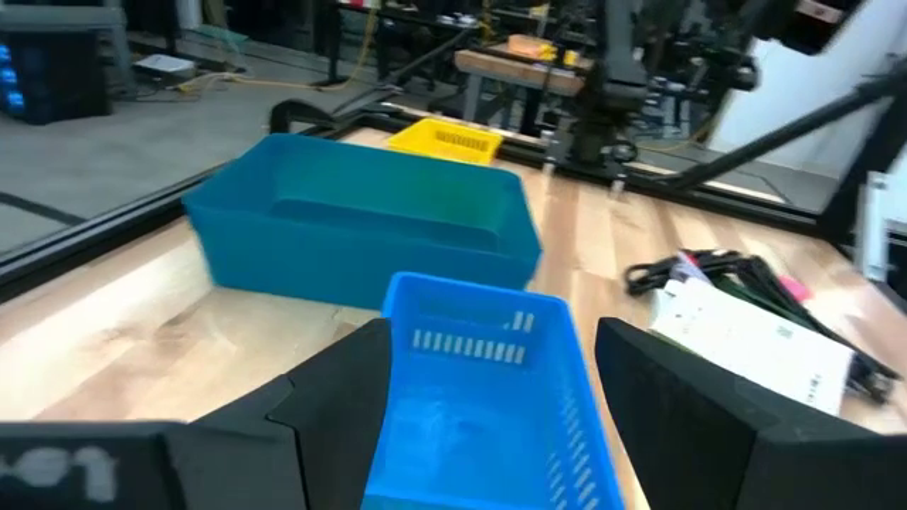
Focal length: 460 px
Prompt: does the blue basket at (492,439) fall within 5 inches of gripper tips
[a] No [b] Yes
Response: [a]

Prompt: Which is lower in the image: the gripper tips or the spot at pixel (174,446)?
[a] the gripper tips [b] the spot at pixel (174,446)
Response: [b]

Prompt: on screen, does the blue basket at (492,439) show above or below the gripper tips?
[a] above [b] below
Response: [b]

